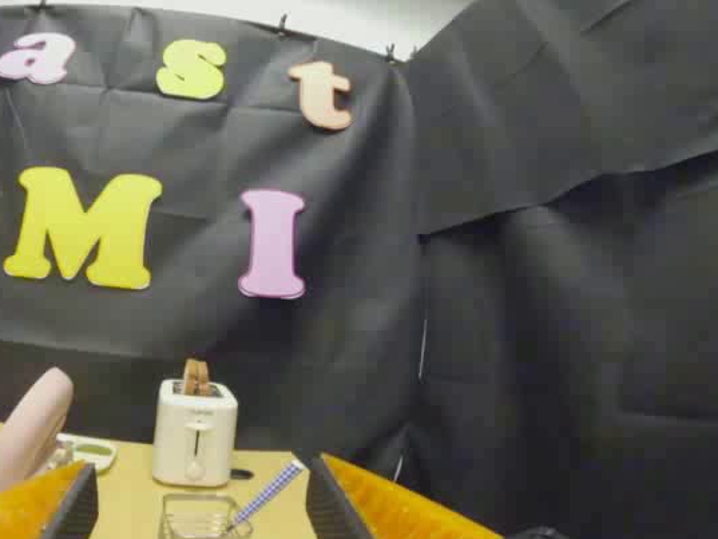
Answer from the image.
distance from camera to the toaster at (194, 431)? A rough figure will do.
Close to 22 inches.
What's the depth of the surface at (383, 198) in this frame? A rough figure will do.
I'd say 48 inches.
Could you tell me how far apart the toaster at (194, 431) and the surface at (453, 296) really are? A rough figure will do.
Just about 29 inches.
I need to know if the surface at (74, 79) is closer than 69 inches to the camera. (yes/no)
yes
